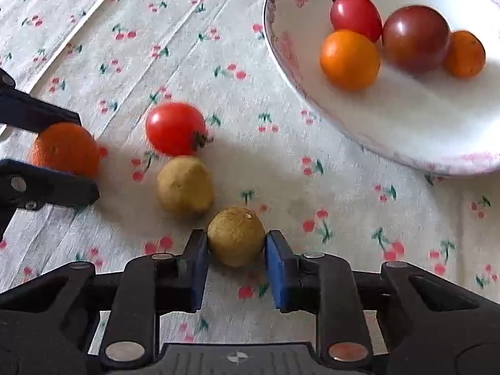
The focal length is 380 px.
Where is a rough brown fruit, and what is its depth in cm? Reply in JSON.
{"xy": [236, 236], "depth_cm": 13.7}
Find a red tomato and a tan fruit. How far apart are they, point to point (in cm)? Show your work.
Red tomato: pixel (175, 128), depth ≈ 18.0 cm
Tan fruit: pixel (185, 184), depth ≈ 16.5 cm
Offset in the image plane ≈ 2.6 cm
Depth offset = 18.0 - 16.5 = 1.5 cm
Straight-line distance = sqrt(offset in the image plane^2 + depth offset^2) = sqrt(2.6^2 + 1.5^2) = 3.0 cm
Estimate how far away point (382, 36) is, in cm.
20.7
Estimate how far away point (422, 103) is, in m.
0.202
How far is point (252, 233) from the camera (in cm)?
13.8
